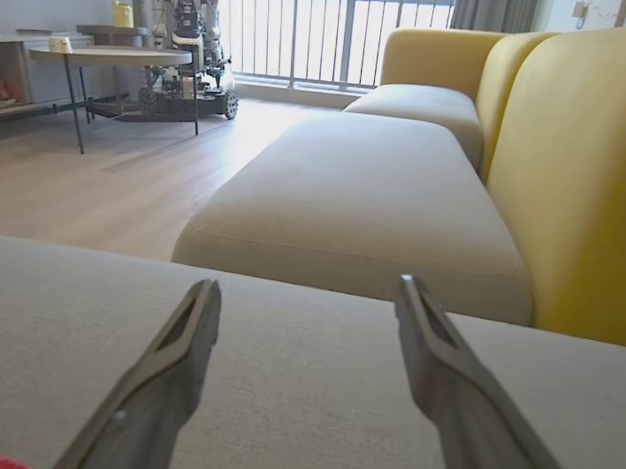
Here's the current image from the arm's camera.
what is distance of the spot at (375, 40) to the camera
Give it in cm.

317.7 cm

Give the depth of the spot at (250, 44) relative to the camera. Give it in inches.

136.3 in

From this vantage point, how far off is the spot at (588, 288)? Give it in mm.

508 mm

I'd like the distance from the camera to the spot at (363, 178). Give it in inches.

33.9 in

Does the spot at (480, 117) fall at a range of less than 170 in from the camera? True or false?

true

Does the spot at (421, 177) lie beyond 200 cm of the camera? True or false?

false

